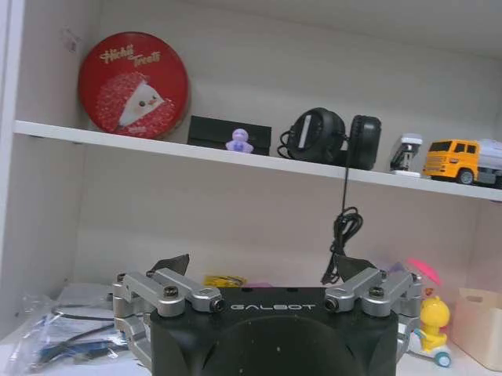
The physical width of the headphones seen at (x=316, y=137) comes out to 8 centimetres.
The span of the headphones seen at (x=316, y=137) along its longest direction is 15 centimetres.
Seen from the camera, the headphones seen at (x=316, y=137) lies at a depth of 48 centimetres.
